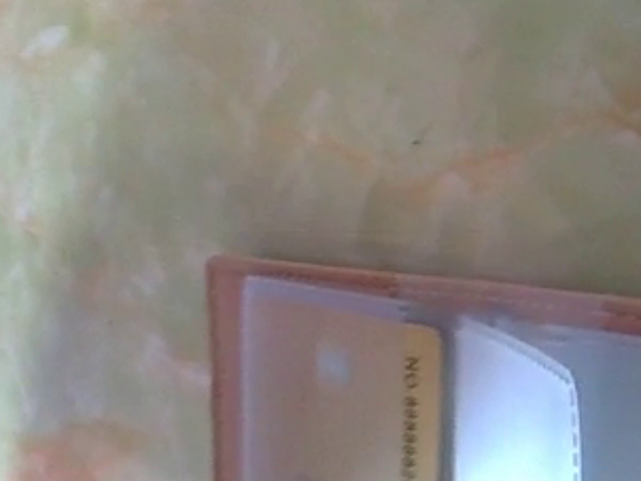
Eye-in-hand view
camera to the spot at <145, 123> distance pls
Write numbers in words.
two hundred twenty-seven millimetres
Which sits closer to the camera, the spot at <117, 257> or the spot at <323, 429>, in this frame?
the spot at <323, 429>
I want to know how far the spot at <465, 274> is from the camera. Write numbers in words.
one hundred forty-eight millimetres
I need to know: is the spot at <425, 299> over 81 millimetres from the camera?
yes
